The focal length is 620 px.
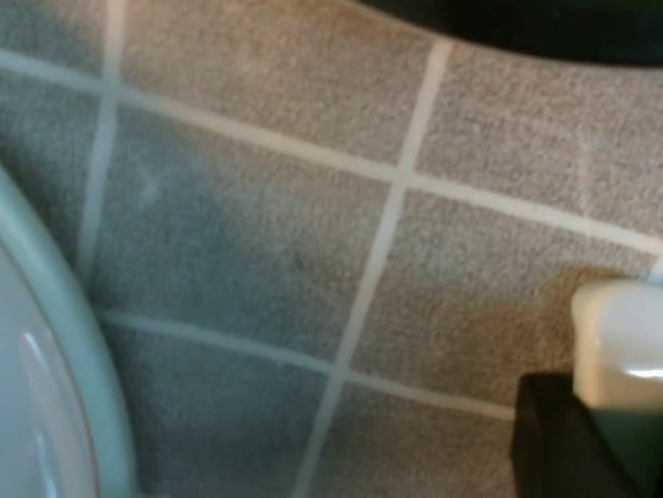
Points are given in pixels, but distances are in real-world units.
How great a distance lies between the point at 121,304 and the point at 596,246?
0.082 metres

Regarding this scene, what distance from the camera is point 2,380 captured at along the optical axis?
0.104m

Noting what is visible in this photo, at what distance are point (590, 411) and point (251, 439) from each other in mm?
62

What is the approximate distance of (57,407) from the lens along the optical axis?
104 millimetres

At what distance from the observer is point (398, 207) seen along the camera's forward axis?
10.2cm

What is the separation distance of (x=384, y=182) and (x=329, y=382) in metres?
0.039

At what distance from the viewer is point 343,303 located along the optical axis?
10.9 centimetres

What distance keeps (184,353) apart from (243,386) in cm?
1.2

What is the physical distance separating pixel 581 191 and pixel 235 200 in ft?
0.183

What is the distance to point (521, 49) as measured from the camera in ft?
0.225

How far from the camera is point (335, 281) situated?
0.107m

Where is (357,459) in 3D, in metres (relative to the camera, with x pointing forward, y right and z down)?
(0.120, 0.005, 0.041)

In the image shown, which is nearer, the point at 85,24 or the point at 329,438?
the point at 85,24

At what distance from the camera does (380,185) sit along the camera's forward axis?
0.330 feet

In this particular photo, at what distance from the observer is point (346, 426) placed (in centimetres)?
11.8

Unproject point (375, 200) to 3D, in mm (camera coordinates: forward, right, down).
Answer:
(101, 7, -8)

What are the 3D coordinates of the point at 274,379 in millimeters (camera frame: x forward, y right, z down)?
(115, -10, 24)

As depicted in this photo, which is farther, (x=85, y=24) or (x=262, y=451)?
(x=262, y=451)

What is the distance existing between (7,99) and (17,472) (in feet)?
0.203

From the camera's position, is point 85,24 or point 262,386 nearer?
point 85,24

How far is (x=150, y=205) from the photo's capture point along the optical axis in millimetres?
105
